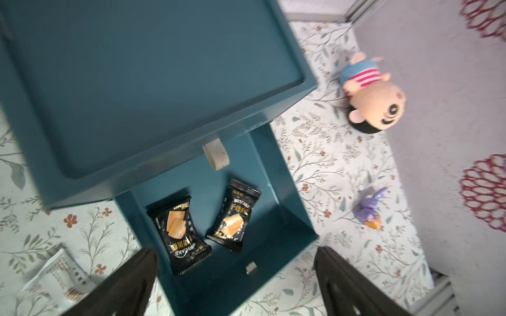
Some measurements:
**Question:** The whitish packet at column 62, row 281: does the gripper go up or down in its camera picture to point straight at it?
**Answer:** down

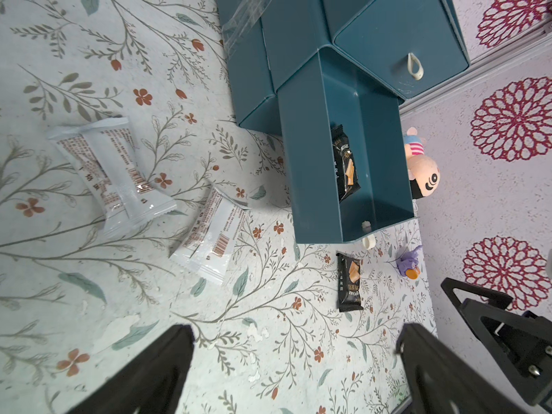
**Question:** The drawer at column 340, row 88: does the gripper go up or down in its camera picture to point straight at it?
**Answer:** up

